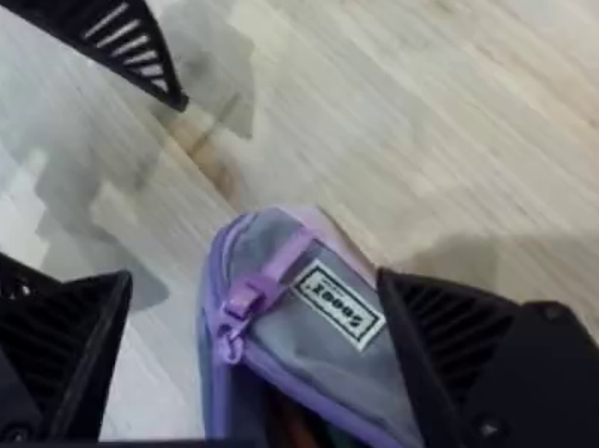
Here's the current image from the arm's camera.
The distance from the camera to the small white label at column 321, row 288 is 22 centimetres.
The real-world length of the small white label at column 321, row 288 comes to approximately 4 centimetres.
